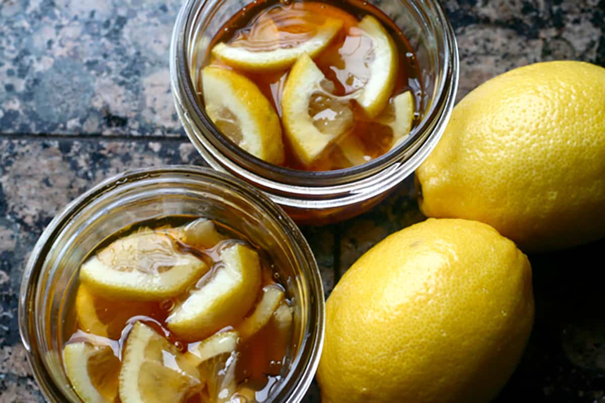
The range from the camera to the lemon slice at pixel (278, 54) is 12.1 inches.
